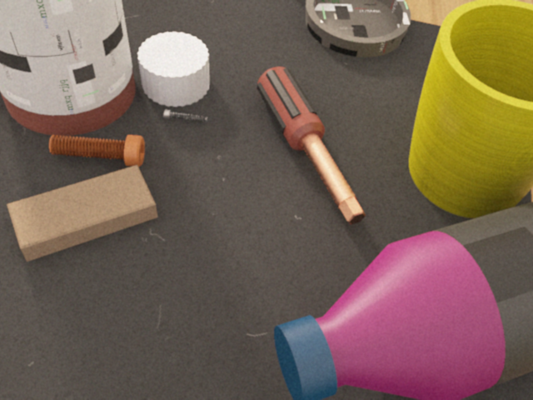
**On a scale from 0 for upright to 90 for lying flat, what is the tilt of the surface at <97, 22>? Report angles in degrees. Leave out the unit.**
0

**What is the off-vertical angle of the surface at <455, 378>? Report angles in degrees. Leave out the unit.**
21

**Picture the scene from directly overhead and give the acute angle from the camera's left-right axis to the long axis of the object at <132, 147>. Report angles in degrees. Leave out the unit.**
3

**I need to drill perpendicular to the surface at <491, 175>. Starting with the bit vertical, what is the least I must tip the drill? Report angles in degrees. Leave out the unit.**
86

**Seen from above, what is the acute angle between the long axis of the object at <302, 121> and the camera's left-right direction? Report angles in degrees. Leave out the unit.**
67

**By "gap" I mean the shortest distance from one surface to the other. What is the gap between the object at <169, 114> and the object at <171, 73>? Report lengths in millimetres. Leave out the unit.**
6

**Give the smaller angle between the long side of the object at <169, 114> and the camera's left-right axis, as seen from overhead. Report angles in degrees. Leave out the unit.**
7

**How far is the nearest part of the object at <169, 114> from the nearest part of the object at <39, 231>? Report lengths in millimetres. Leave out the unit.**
42

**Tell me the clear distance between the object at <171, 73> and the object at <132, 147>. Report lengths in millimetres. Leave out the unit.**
34

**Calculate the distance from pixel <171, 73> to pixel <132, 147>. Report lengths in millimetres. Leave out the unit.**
50

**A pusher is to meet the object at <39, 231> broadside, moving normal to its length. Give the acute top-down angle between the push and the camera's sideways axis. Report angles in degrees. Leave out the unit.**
61

